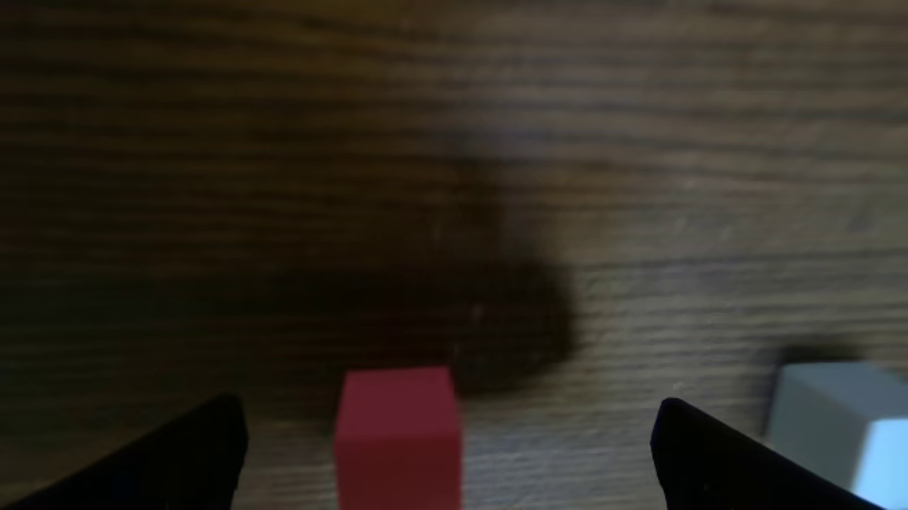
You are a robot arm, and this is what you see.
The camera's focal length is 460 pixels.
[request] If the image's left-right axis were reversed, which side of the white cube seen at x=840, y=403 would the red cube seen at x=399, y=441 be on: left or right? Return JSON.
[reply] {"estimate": "right"}
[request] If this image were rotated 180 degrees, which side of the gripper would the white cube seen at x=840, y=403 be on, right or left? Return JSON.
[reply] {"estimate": "left"}
